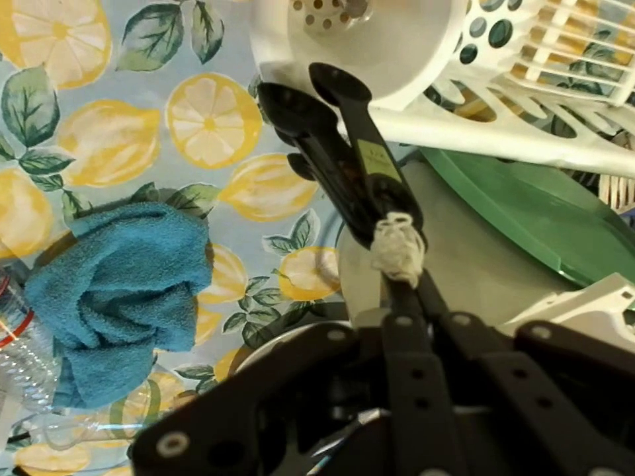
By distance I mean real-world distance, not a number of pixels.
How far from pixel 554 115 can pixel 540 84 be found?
0.033 m

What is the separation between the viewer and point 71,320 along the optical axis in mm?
388

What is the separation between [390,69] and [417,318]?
228 millimetres

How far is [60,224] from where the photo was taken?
40.8 cm

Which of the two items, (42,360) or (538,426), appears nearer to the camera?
(538,426)

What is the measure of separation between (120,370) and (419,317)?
367 millimetres

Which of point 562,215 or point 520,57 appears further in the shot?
point 562,215

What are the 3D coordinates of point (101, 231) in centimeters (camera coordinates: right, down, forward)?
(-17.2, -0.6, 38.9)

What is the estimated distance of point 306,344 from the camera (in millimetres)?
115

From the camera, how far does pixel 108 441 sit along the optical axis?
0.587m

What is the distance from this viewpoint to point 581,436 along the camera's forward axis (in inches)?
3.04

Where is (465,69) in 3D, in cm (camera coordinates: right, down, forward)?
(12.5, -14.3, 41.0)

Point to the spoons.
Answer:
(339,145)

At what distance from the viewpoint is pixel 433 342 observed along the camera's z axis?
0.410 feet

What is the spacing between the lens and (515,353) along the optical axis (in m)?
0.105

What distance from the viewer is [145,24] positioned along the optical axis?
13.26 inches

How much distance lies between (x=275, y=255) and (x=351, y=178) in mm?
309

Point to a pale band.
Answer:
[399,248]

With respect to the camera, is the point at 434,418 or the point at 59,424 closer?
the point at 434,418
